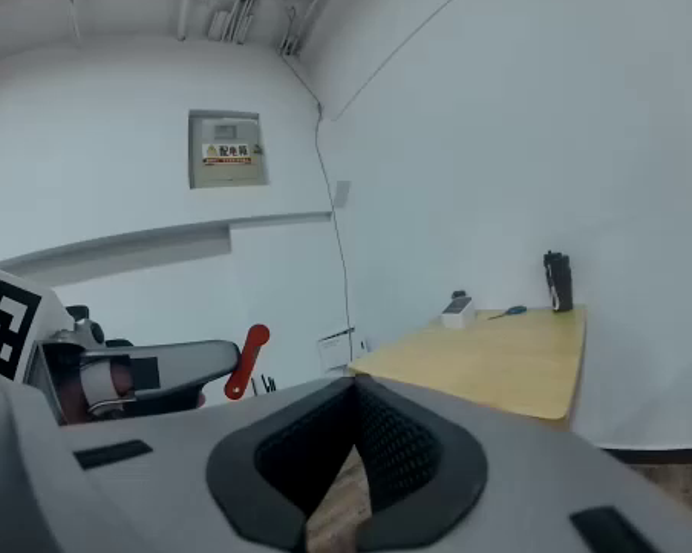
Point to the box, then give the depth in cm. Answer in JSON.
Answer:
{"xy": [458, 314], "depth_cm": 76.3}

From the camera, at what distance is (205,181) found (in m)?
1.131

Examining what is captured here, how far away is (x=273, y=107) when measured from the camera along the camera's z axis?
4.442ft

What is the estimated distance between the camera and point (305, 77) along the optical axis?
1.514 meters

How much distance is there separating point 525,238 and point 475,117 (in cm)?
52.4

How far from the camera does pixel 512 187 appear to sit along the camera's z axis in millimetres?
704

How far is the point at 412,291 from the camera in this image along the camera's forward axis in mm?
1214

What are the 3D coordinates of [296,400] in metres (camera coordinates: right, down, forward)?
(-0.019, 0.048, 0.084)

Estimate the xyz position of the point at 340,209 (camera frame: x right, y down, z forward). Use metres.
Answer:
(-0.038, -0.458, 1.532)

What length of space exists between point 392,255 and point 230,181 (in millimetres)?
1026

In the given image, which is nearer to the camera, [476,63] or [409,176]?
[476,63]

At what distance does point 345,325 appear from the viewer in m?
1.480

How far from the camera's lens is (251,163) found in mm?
1276

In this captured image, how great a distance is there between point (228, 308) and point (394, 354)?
95.8 centimetres

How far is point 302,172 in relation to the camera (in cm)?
140.7

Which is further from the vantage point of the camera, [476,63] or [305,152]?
[305,152]

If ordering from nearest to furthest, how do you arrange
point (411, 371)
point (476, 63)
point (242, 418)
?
point (242, 418), point (411, 371), point (476, 63)

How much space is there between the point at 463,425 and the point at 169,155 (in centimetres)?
155.0
